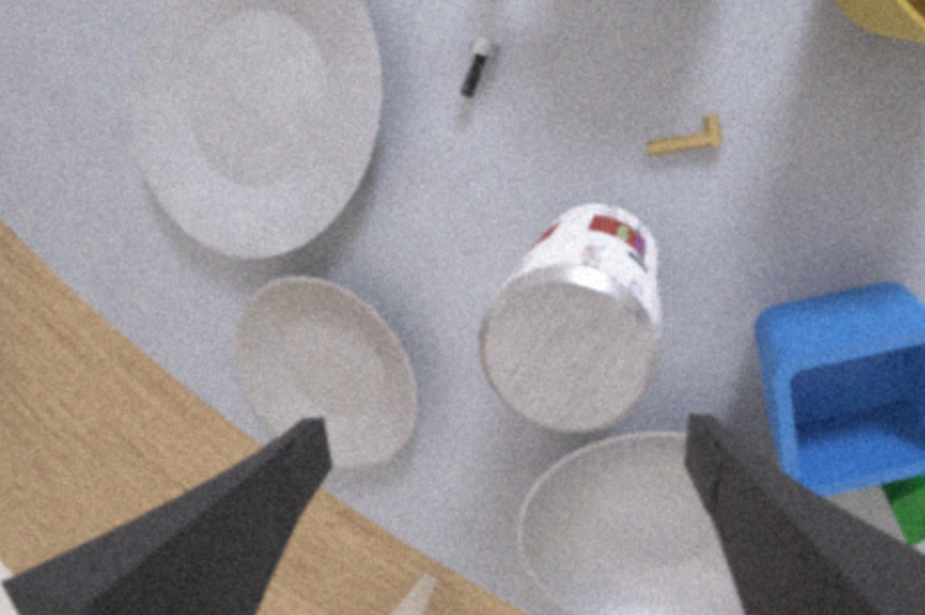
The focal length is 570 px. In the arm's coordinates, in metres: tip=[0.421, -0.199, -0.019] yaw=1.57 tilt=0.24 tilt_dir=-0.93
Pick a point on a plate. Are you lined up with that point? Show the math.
Plate: at (327, 368)
Spot straight below the gripper: (542, 352)
Gap right in the picture ~ -0.173 m
Gap up in the picture ~ -0.080 m
Picture right, in the arm's axes = (cos(yaw), sin(yaw)) = (cos(1.57), sin(1.57)) = (0.001, 1.000)
Picture up, in the arm's axes = (-sin(yaw), cos(yaw)) = (-1.000, 0.001)
Move = gap right * picture right + gap up * picture up = -0.173 * (0.001, 1.000) + (-0.080) * (-1.000, 0.001) = (0.080, -0.173) m
New position = tip + move = (0.421, -0.199) + (0.080, -0.173) = (0.501, -0.372) m
Length of the move = sqrt(0.080**2 + (-0.173)**2) = 0.191 m
Lined up (within 0.02 m)? 0.191 >= 0.02, so no
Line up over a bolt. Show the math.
Bolt: at (478, 65)
Spot straight below the gripper: (542, 352)
Gap right in the picture ~ -0.053 m
Gap up in the picture ~ 0.105 m
Picture right, in the arm's axes = (cos(yaw), sin(yaw)) = (cos(1.57), sin(1.57)) = (0.001, 1.000)
Picture up, in the arm's axes = (-sin(yaw), cos(yaw)) = (-1.000, 0.001)
Move = gap right * picture right + gap up * picture up = -0.053 * (0.001, 1.000) + 0.105 * (-1.000, 0.001) = (-0.105, -0.053) m
New position = tip + move = (0.421, -0.199) + (-0.105, -0.053) = (0.316, -0.252) m
Length of the move = sqrt((-0.105)**2 + (-0.053)**2) = 0.118 m
Lined up already (within 0.02 m)? 0.118 >= 0.02, so no
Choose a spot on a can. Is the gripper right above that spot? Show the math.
Can: at (577, 324)
Spot straight below the gripper: (542, 352)
Gap right in the picture ~ 0.012 m
Gap up in the picture ~ 0.012 m
Picture right, in the arm's axes = (cos(yaw), sin(yaw)) = (cos(1.57), sin(1.57)) = (0.001, 1.000)
Picture up, in the arm's axes = (-sin(yaw), cos(yaw)) = (-1.000, 0.001)
Move = gap right * picture right + gap up * picture up = 0.012 * (0.001, 1.000) + 0.012 * (-1.000, 0.001) = (-0.012, 0.012) m
New position = tip + move = (0.421, -0.199) + (-0.012, 0.012) = (0.409, -0.187) m
Length of the move = sqrt((-0.012)**2 + 0.012**2) = 0.017 m
Lined up (within 0.02 m)? 0.017 < 0.02, so yes
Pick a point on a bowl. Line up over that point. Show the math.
Bowl: at (627, 540)
Spot straight below the gripper: (542, 352)
Gap right in the picture ~ 0.036 m
Gap up in the picture ~ -0.200 m
Picture right, in the arm's axes = (cos(yaw), sin(yaw)) = (cos(1.57), sin(1.57)) = (0.001, 1.000)
Picture up, in the arm's axes = (-sin(yaw), cos(yaw)) = (-1.000, 0.001)
Move = gap right * picture right + gap up * picture up = 0.036 * (0.001, 1.000) + (-0.200) * (-1.000, 0.001) = (0.200, 0.036) m
New position = tip + move = (0.421, -0.199) + (0.200, 0.036) = (0.621, -0.163) m
Length of the move = sqrt(0.200**2 + 0.036**2) = 0.203 m
Lined up already (within 0.02 m)? 0.203 >= 0.02, so no
